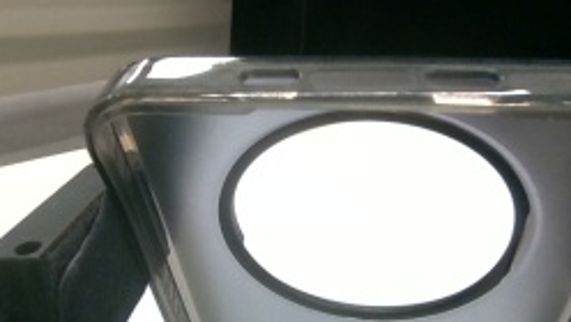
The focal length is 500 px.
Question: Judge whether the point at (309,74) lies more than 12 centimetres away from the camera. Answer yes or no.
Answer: No

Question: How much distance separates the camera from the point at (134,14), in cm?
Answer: 165.3

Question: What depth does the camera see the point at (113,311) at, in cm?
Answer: 8.1

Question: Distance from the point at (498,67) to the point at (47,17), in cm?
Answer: 161.2

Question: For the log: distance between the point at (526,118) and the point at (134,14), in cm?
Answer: 174.2

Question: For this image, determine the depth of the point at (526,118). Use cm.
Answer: 6.1

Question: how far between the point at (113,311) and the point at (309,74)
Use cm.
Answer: 4.9

